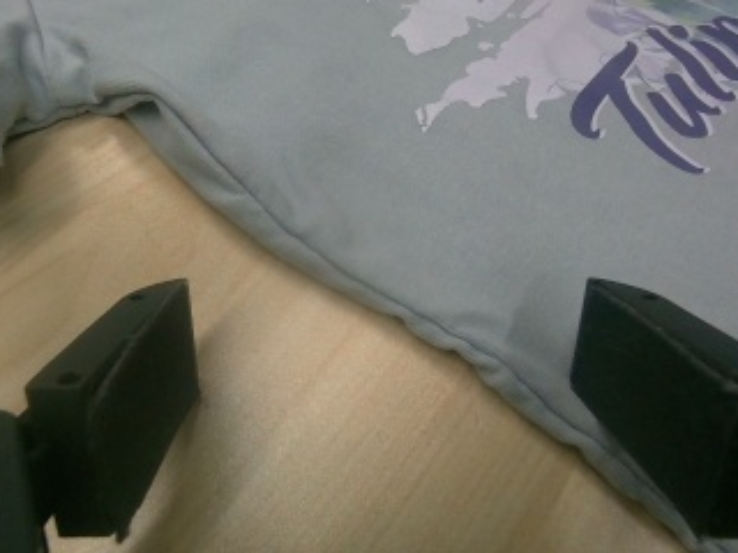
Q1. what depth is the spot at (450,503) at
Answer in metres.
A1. Around 0.094 metres

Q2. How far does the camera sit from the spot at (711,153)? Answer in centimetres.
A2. Around 13.7 centimetres

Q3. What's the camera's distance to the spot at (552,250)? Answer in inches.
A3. Around 4.7 inches

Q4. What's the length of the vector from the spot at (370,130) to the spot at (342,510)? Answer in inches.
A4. Around 3.6 inches

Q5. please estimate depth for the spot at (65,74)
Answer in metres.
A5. Around 0.130 metres

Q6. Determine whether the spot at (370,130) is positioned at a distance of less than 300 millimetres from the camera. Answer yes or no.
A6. Yes

